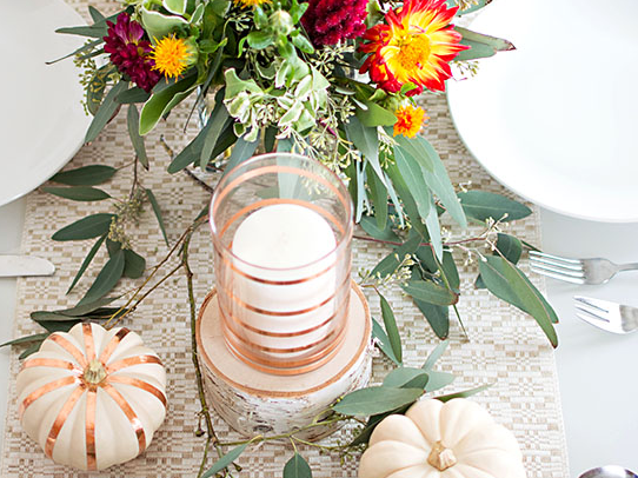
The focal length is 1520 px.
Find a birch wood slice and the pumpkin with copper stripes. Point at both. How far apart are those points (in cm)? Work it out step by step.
Birch wood slice: at (277, 387), depth ≈ 102.7 cm
Pumpkin with copper stripes: at (92, 396), depth ≈ 104.9 cm
Offset in the image plane ≈ 12.8 cm
Depth offset = 104.9 - 102.7 = 2.2 cm
Straight-line distance = sqrt(offset in the image plane^2 + depth offset^2) = sqrt(12.8^2 + 2.2^2) = 13.0 cm
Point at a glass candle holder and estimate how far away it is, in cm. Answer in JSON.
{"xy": [283, 261], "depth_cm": 98.9}
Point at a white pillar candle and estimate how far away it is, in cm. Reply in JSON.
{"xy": [284, 276], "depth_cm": 96.6}
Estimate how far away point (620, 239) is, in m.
1.20
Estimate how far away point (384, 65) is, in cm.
100.1
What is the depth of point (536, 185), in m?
1.19
